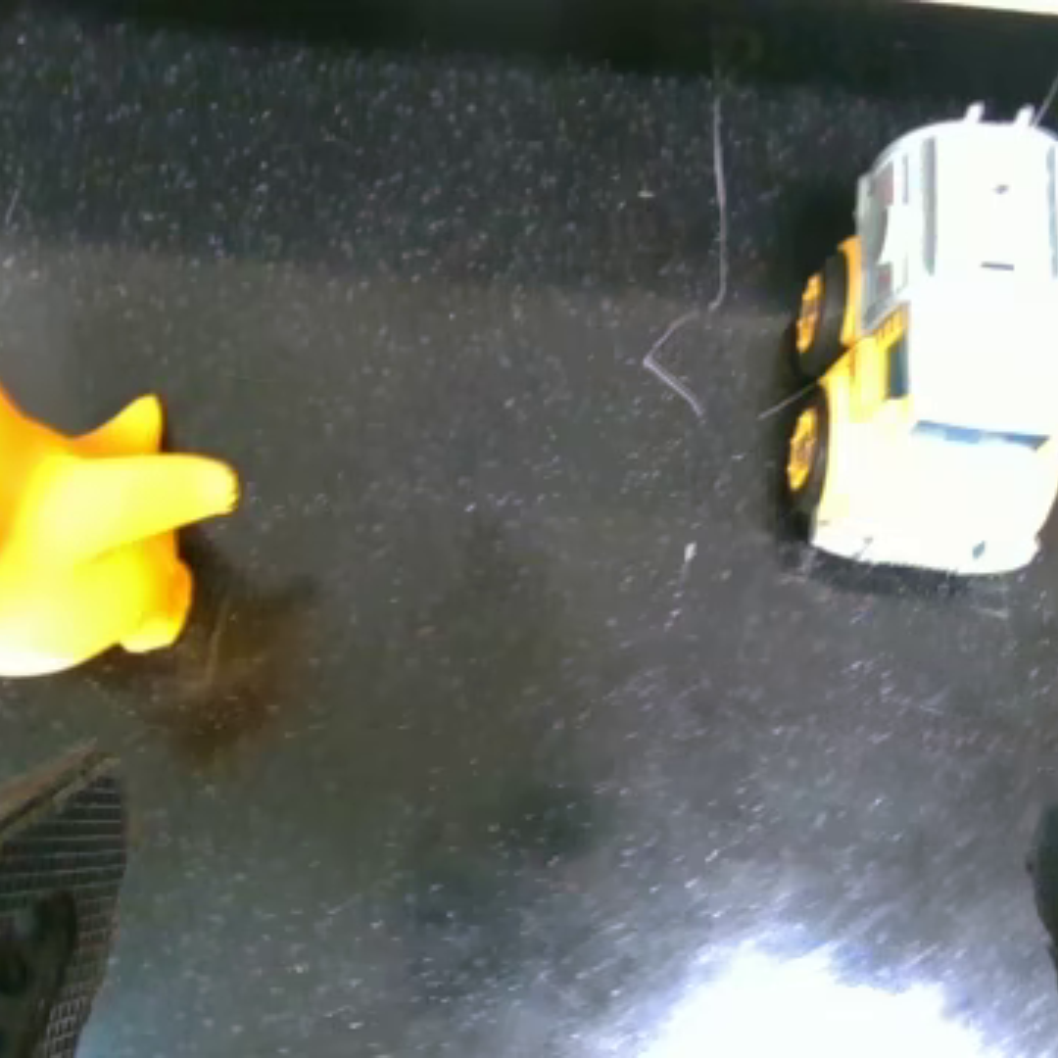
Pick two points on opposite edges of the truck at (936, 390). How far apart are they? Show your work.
Actual size ≈ 11.3 cm
Edges: (918, 567), (966, 114)
Apparent size = √((966 − 918)² + (567 − 114)²) = 456 px
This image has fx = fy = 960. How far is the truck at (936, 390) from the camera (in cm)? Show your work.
Depth = focal length × actual size ÷ apparent size = 960 × 11.3 ÷ 456 = 23.8 cm
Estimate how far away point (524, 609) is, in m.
0.27
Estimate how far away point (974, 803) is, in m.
0.25
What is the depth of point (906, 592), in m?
0.27
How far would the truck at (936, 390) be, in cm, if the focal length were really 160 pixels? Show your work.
Depth = focal length × actual size ÷ apparent size = 160 × 11.3 ÷ 456 = 4.0 cm
